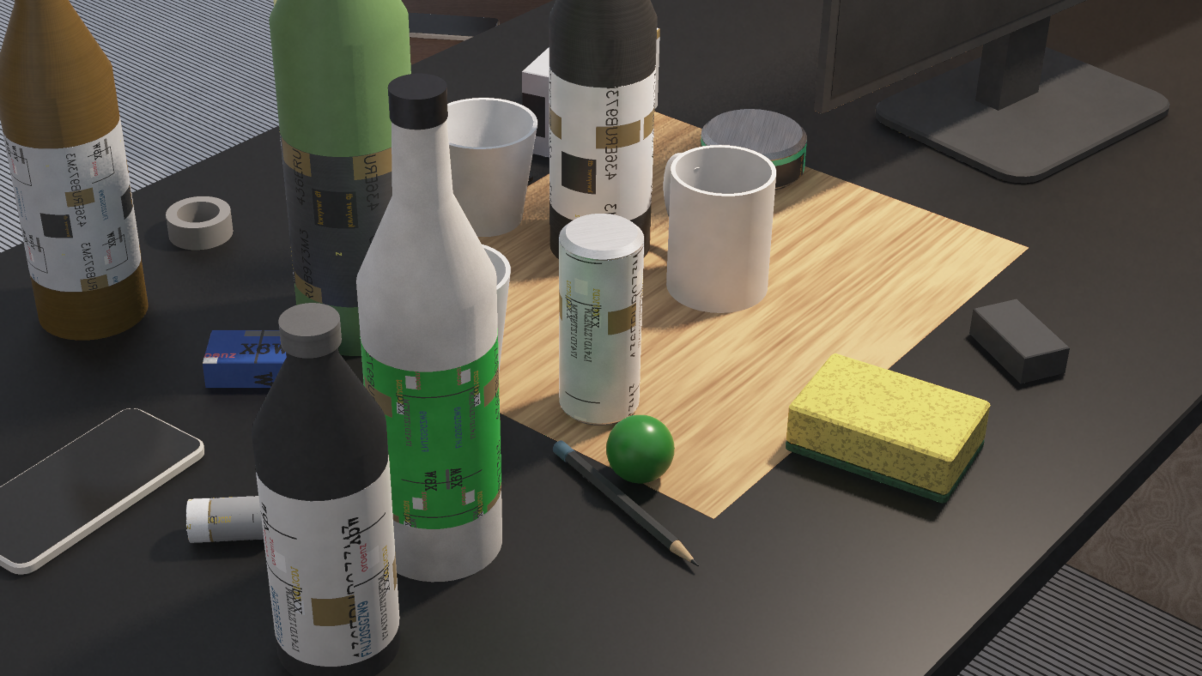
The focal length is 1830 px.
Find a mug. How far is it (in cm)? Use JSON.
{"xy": [719, 226], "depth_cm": 126.7}
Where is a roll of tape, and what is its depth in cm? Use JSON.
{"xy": [199, 223], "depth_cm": 136.5}
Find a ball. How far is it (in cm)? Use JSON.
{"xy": [640, 449], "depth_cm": 111.7}
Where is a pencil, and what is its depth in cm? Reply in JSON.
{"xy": [622, 500], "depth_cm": 111.7}
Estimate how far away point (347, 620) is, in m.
0.970
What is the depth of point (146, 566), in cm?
107.4
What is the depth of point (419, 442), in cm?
100.9
